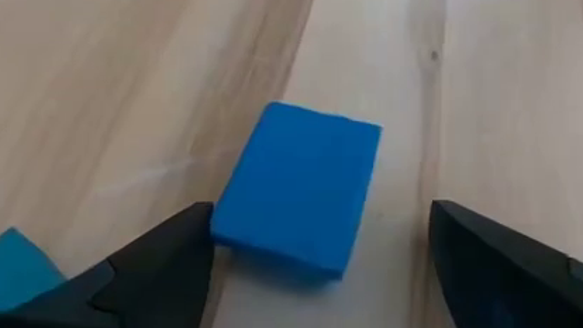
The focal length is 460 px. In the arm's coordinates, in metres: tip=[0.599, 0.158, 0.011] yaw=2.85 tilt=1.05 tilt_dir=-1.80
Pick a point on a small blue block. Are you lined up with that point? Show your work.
Small blue block: pixel (289, 209)
Spot straight below the gripper: (320, 219)
Error right in the image ≈ -0.007 m
Error up in the image ≈ -0.005 m (as if seen from straight overhead; perspective puts the point's pixel above the landing spot)
Image right, in the arm's axes = (cos(yaw), sin(yaw)) = (cos(2.85), sin(2.85)) = (-0.958, 0.287)
Image up, in the arm's axes = (-sin(yaw), cos(yaw)) = (-0.287, -0.958)
Move = error right × image right + error up × image up = -0.007 × (-0.958, 0.287) + (-0.005) × (-0.287, -0.958) = (0.008, 0.003) m
Goal = tip + move = (0.599, 0.158) + (0.008, 0.003) = (0.607, 0.161) m
Length of the move = √(0.008² + 0.003²) = 0.009 m
Lined up (within 0.02 m)? 0.009 < 0.02, so yes
